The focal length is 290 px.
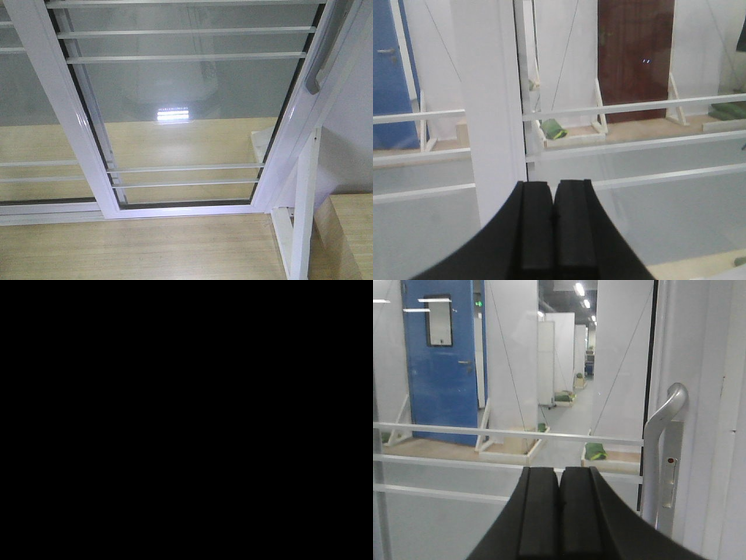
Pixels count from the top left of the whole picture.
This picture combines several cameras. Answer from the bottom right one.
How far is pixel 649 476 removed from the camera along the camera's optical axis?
1.424 feet

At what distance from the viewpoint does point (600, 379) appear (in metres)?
0.494

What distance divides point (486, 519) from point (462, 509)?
0.052 meters

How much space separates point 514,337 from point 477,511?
345mm

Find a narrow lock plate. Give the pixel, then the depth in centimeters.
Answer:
[670, 475], 47.7 centimeters

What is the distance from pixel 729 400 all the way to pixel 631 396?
0.145 m

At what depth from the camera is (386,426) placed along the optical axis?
1.882 ft

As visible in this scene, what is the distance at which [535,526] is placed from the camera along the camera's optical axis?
0.082 m

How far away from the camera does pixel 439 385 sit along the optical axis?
0.539m

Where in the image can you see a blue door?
(437, 361)

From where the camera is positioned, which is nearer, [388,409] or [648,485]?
[648,485]

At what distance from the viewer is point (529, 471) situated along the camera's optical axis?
0.112m

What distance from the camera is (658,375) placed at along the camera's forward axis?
45.9cm

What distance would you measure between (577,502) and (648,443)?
0.353 metres

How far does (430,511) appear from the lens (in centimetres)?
59.9

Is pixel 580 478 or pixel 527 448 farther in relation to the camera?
pixel 527 448

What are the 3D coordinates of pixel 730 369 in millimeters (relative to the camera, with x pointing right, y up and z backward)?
(258, 59, -437)

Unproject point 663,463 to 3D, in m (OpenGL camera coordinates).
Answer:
(0.172, -0.090, -0.477)

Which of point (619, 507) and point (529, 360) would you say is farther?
point (529, 360)
